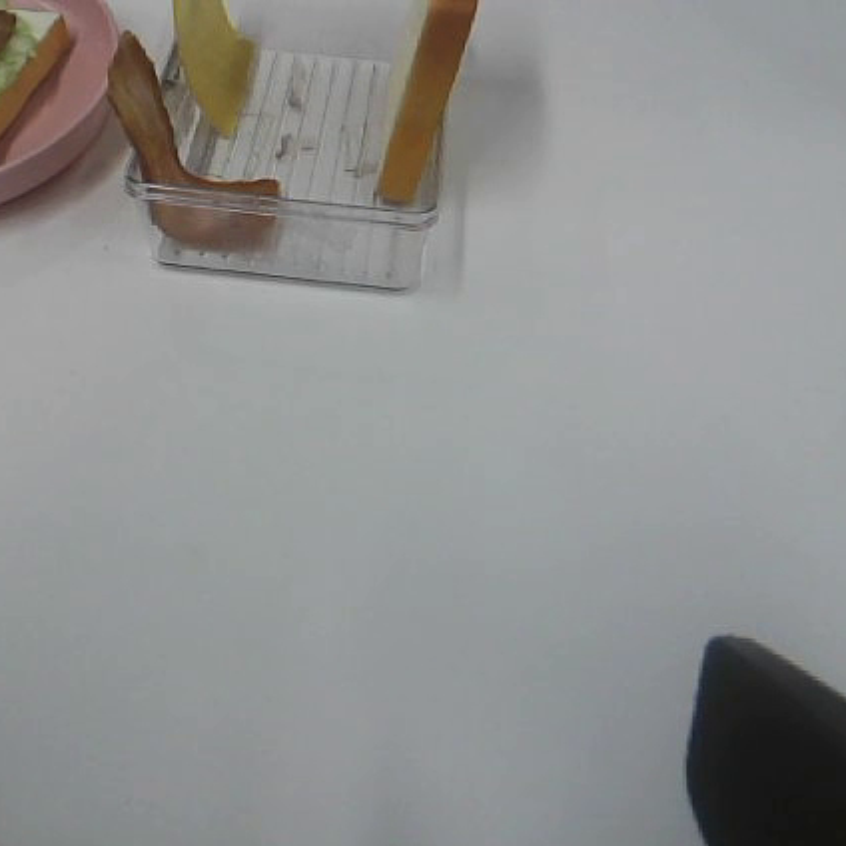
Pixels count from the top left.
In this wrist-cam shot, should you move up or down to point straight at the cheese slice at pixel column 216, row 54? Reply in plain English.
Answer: Up, toward the cheese slice at pixel column 216, row 54.
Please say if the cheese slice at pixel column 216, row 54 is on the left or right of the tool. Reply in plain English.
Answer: Going by the photo, left.
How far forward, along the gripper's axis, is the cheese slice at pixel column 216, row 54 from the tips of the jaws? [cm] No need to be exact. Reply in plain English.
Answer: Roughly 44 cm ahead of the tips.
